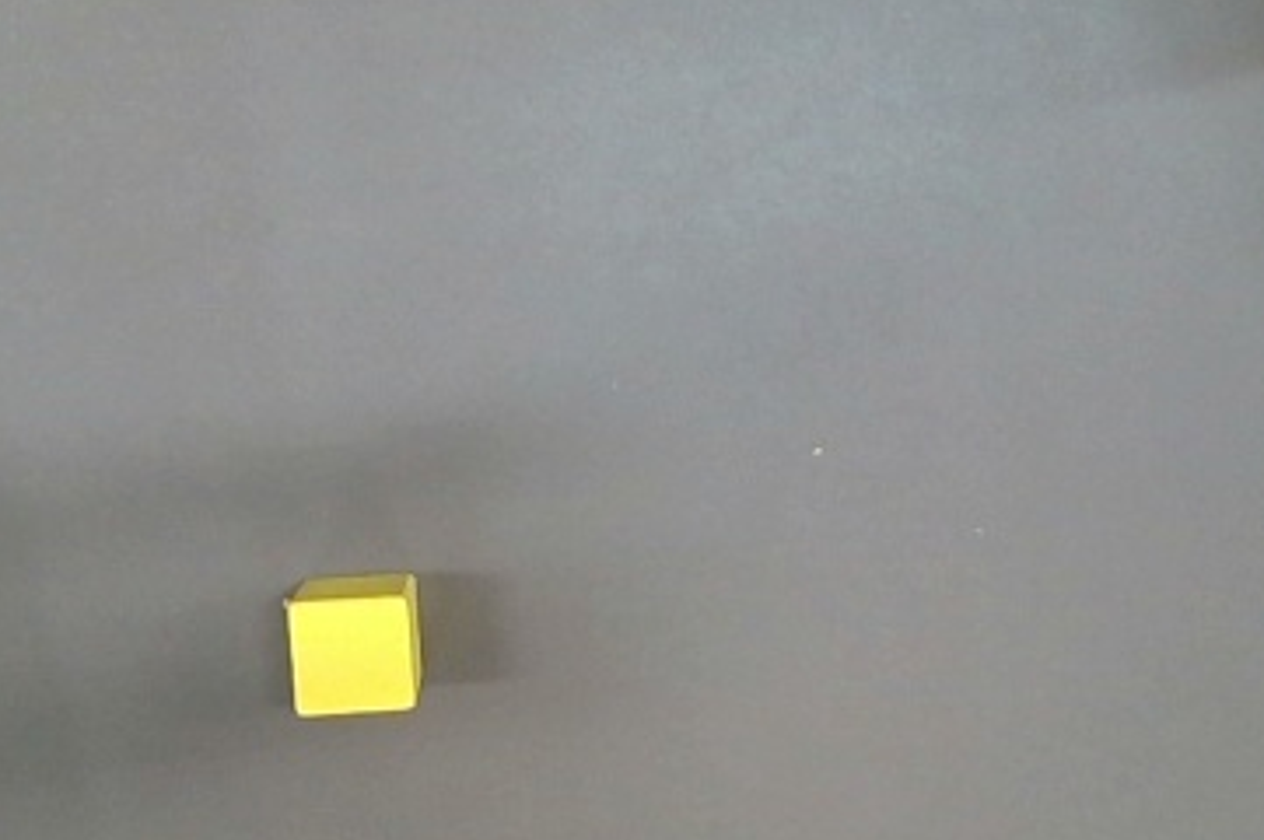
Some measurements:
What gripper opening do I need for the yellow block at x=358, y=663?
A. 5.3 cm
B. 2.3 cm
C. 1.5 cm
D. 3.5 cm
A.
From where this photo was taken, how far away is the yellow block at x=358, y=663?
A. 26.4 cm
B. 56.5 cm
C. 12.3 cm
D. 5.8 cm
B.
